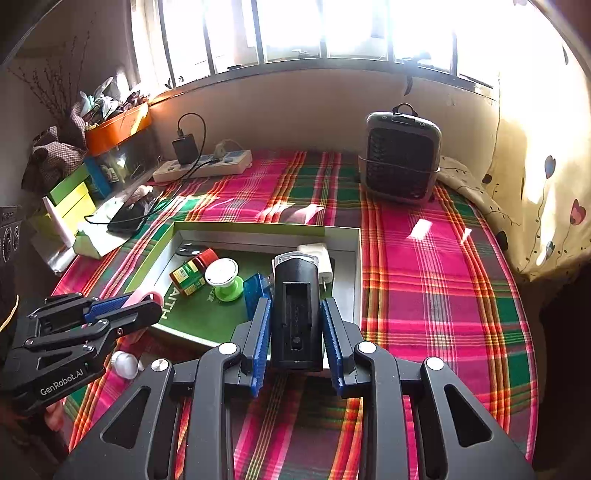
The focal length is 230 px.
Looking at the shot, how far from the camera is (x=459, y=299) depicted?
0.194 metres

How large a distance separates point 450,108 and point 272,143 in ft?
1.390

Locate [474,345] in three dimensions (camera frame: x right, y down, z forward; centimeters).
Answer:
(17.7, 9.5, 15.5)

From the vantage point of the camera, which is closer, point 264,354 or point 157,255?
point 264,354

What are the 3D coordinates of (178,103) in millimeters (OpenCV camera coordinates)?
(-320, -401, 480)

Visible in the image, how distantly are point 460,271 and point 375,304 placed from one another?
0.123 metres

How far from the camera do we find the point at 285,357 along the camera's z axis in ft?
0.336

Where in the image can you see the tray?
(356, 264)

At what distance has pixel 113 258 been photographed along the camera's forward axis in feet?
0.978

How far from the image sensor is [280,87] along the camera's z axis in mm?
410

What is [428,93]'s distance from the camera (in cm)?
32.1

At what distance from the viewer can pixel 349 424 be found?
0.434 feet

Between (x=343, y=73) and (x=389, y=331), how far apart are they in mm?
464

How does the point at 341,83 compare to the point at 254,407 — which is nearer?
the point at 254,407

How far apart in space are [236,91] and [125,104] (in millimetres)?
334

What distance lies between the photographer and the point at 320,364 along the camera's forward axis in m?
0.101

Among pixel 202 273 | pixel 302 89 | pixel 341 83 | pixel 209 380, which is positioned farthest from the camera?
pixel 302 89

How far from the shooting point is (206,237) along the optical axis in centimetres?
28.7
